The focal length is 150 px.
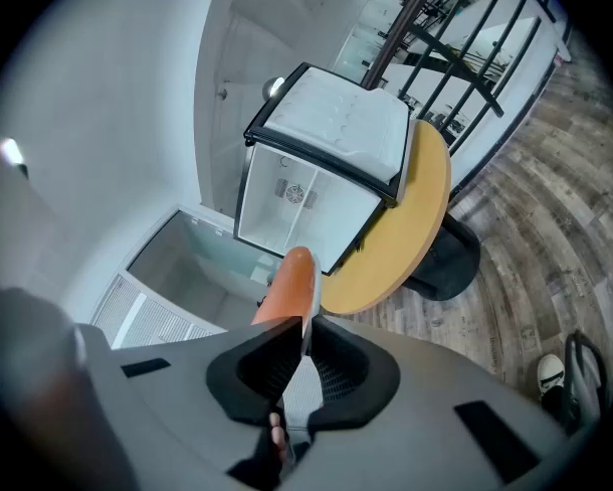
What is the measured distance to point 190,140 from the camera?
983 millimetres

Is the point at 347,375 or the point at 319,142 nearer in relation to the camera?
the point at 347,375

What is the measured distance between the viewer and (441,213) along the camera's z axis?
0.836ft

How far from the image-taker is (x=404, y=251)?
32.1 centimetres

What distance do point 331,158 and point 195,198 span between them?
176.8 centimetres

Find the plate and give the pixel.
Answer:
(305, 314)

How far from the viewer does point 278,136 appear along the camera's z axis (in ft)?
1.070

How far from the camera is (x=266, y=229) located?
677 mm

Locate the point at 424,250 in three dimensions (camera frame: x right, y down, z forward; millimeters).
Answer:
(254, 11, 278)

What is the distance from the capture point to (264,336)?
0.075 metres

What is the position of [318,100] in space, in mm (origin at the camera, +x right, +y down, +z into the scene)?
(32, -436, 348)

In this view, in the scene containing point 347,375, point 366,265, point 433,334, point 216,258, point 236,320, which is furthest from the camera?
point 236,320

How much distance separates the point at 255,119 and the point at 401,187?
0.445 m

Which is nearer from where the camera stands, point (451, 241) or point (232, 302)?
point (451, 241)

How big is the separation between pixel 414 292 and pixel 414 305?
97 millimetres

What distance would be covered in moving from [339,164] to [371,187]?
0.354ft

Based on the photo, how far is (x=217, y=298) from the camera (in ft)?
10.120

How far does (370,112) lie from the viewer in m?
0.365
